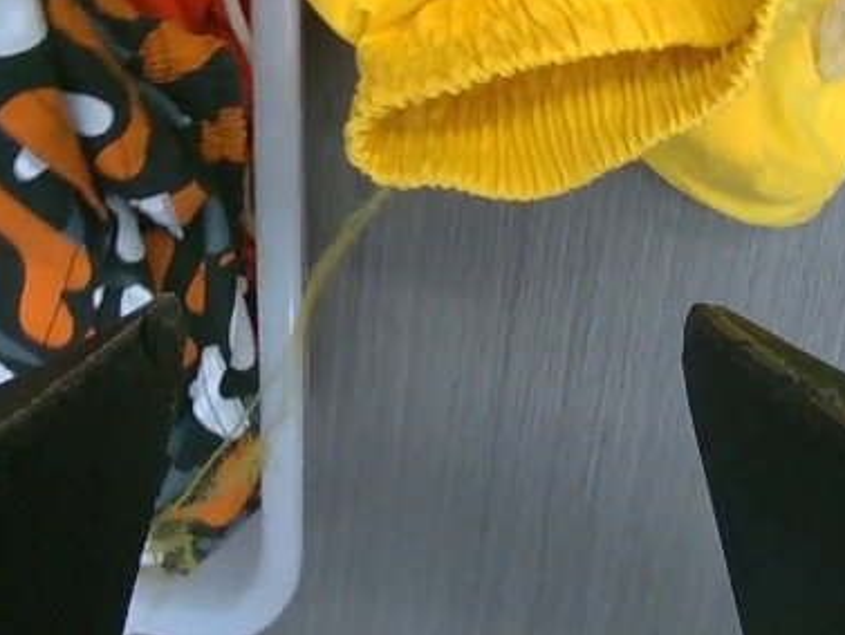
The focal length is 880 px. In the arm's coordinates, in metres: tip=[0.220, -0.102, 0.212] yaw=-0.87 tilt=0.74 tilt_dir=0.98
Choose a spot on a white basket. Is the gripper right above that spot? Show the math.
White basket: pixel (234, 595)
Where the gripper would land: (577, 176)
Gap right in the image ~ -0.096 m
Gap up in the image ~ -0.128 m
Image right, in the arm's axes = (cos(yaw), sin(yaw)) = (cos(-0.87), sin(-0.87)) = (0.645, -0.764)
Image up, in the arm's axes = (-sin(yaw), cos(yaw)) = (0.764, 0.645)
Move = gap right * image right + gap up * image up = -0.096 * (0.645, -0.764) + (-0.128) * (0.764, 0.645) = (-0.160, -0.009) m
Goal = tip + move = (0.220, -0.102) + (-0.160, -0.009) = (0.060, -0.111) m
Length of the move = sqrt((-0.160)**2 + (-0.009)**2) = 0.160 m
Lined up (within 0.02 m)? 0.160 >= 0.02, so no
